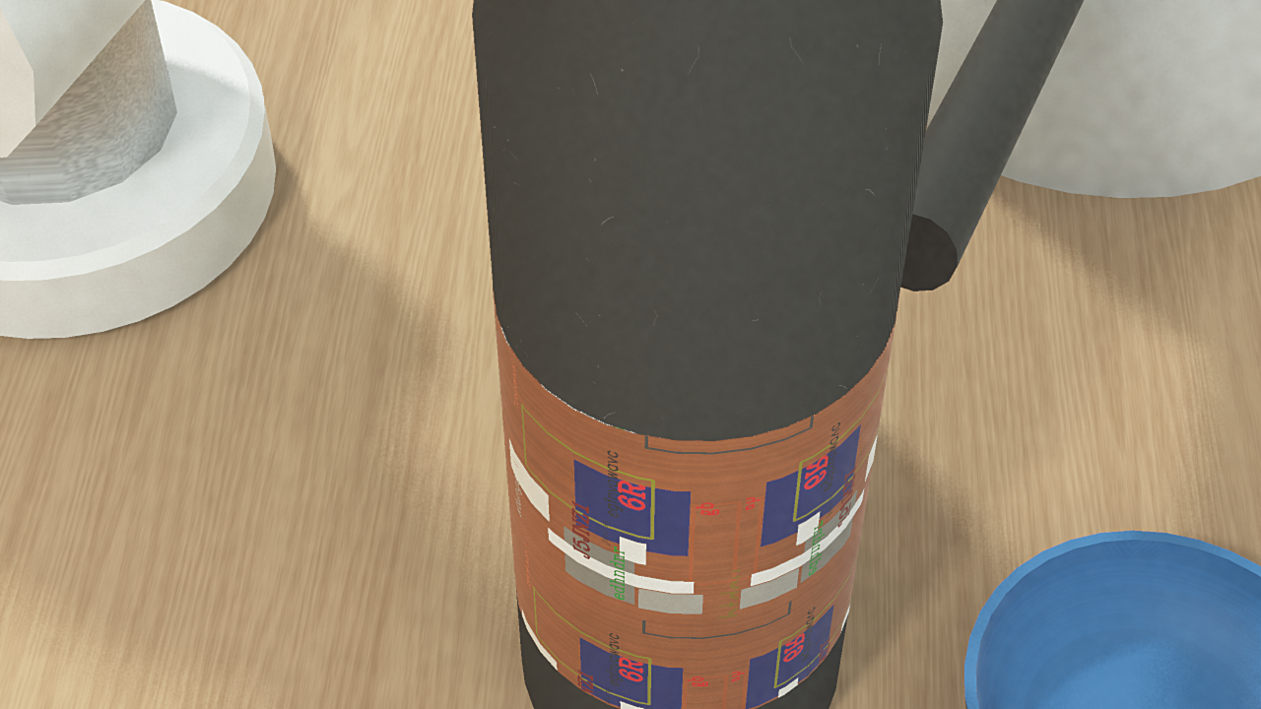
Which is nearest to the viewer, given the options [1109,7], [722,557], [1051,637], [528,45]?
[528,45]

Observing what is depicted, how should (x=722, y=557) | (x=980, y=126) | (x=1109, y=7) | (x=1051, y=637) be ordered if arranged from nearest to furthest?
(x=722, y=557) < (x=980, y=126) < (x=1051, y=637) < (x=1109, y=7)

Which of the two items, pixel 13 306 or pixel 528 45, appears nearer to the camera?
pixel 528 45

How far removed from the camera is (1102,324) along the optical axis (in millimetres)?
631

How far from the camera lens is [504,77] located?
1.182 feet

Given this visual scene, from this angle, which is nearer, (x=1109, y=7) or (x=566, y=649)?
(x=566, y=649)

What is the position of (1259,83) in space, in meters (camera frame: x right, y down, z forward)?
(0.198, -0.085, 0.630)

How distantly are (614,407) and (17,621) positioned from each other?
23.8 cm

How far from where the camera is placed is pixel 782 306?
37.9 cm

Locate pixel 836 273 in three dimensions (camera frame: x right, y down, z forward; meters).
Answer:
(0.039, -0.015, 0.379)

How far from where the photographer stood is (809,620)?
481 mm

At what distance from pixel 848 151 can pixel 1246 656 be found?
0.26m

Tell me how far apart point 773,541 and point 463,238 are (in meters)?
0.24

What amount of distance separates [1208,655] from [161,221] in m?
0.33

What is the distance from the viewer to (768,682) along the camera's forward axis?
19.36 inches

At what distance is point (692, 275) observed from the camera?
1.209ft

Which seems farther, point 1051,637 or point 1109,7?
point 1109,7

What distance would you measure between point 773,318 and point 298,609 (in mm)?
232

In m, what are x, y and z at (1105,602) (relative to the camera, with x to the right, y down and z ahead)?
(0.131, 0.068, 0.553)

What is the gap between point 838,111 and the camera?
0.35 m

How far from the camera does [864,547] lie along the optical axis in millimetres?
577

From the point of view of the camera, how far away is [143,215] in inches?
24.09

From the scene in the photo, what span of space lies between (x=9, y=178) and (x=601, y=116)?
1.037 ft
